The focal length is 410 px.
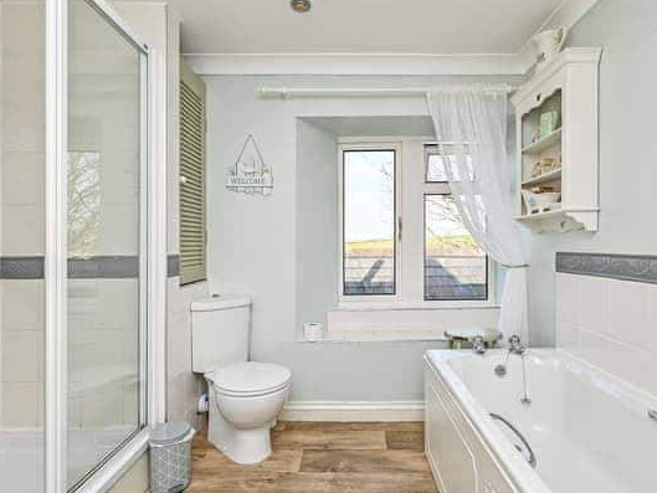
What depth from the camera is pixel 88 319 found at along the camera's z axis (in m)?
1.69

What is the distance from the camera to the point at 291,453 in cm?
221

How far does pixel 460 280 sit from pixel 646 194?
162 cm

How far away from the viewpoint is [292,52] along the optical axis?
2.49 m

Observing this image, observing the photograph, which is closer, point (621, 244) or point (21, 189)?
point (621, 244)

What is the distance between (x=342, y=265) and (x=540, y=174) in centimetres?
149

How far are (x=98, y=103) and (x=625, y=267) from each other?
88.4 inches

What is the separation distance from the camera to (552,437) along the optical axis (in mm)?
1803

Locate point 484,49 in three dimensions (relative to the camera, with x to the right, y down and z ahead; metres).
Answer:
(0.94, -1.18, 2.39)

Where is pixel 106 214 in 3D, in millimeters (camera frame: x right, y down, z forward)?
(-948, -138, 1812)

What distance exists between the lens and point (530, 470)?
1004 mm

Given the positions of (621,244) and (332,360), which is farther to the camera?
(332,360)

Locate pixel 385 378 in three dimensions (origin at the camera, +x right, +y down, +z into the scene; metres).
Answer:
(0.37, 0.84, 2.59)

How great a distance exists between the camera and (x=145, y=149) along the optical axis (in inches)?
80.2

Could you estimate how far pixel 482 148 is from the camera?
7.80 feet

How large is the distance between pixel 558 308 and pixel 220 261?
1972mm

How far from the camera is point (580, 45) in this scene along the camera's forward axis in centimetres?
187

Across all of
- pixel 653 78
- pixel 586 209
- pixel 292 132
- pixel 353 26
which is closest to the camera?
pixel 653 78

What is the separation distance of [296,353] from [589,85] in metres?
2.14

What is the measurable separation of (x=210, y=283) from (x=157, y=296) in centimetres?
61

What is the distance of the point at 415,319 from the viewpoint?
2.93 meters

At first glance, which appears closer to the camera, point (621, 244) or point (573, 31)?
point (621, 244)

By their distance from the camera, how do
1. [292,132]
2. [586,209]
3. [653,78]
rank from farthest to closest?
1. [292,132]
2. [586,209]
3. [653,78]
